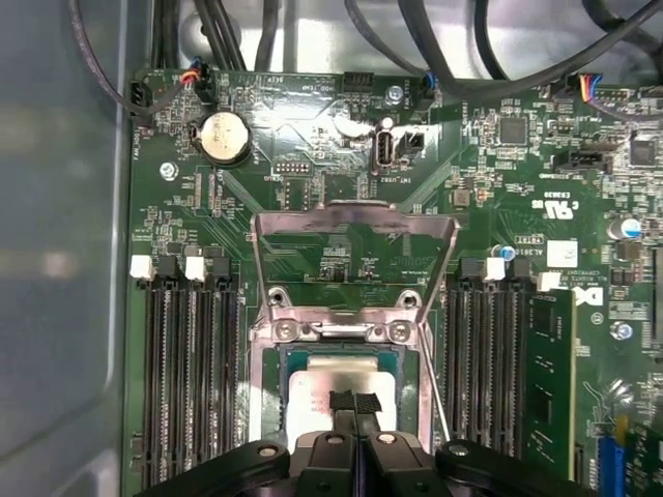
the depth at the spot at (210, 302)? Reply in plain English.
Answer:
I'd estimate 6.7 inches.
the depth at the green motherboard @ (497, 177)? Reply in plain English.
Answer:
I'd estimate 7.0 inches.
the depth at the single socket @ (336, 329)? Reply in plain English.
Answer:
I'd estimate 6.6 inches.
the depth at the spot at (143, 430)? Reply in plain English.
Answer:
I'd estimate 6.7 inches.
the depth at the spot at (115, 70)? Reply in plain English.
Answer:
I'd estimate 6.4 inches.
